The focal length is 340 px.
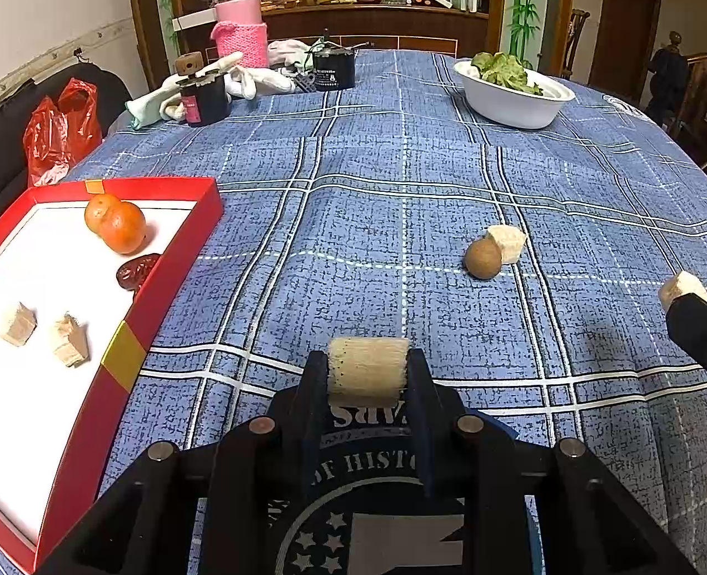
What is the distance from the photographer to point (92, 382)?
97mm

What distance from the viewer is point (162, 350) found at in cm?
13.6

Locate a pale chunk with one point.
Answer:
(368, 370)

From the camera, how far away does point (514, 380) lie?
12.5 centimetres

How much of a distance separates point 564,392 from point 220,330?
15.0 cm

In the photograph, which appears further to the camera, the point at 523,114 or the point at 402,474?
the point at 523,114

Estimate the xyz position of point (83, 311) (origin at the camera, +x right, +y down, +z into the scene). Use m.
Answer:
(-0.148, 0.015, 0.144)

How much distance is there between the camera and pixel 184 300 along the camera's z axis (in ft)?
0.508

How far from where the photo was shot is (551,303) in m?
0.149

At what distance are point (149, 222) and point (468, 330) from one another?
200mm

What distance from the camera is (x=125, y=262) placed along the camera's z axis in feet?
0.505

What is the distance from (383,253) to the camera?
0.174m

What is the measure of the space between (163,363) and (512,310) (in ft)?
0.523

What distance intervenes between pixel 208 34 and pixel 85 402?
47.69 inches

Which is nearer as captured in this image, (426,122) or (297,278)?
(297,278)

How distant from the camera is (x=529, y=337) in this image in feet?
0.453

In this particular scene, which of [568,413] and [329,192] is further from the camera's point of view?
[329,192]

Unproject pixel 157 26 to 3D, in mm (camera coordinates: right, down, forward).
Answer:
(-800, -1017, 892)
